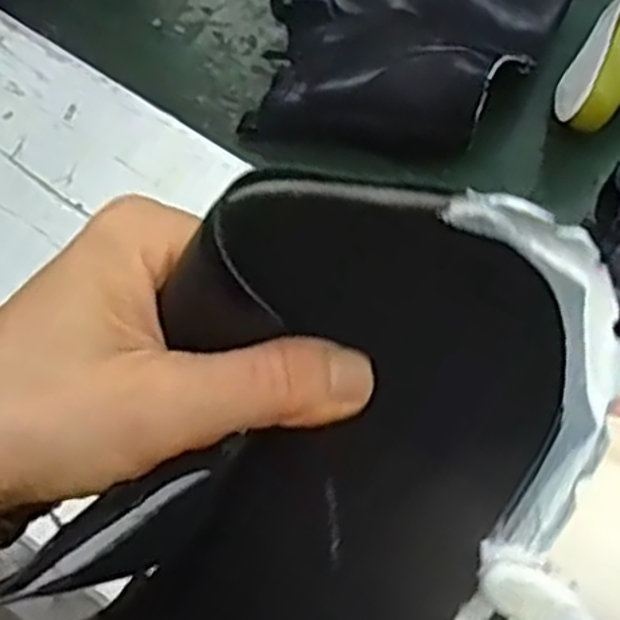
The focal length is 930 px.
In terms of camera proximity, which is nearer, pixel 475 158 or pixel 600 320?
pixel 600 320

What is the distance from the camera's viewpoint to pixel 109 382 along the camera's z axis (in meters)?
0.240

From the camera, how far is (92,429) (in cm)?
23.7

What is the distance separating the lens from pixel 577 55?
23.74 inches

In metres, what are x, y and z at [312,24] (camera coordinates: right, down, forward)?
(0.002, -0.191, 0.616)

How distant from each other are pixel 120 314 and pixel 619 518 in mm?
283

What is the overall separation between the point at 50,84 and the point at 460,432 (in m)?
0.365

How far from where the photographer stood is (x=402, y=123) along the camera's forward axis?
1.853ft

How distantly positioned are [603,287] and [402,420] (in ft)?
0.414

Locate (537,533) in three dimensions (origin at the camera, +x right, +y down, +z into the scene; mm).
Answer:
(65, 64, 266)

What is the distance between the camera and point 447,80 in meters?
0.545

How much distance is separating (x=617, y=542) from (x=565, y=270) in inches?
9.19

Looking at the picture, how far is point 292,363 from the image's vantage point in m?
0.255

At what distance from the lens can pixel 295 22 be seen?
2.038ft

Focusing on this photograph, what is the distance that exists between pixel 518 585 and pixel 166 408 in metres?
0.105

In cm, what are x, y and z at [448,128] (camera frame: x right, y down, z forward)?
(8.4, -11.0, 55.4)

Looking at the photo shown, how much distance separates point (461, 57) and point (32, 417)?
0.384 m

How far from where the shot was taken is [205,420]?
24.7 centimetres

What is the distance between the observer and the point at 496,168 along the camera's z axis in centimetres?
59.4
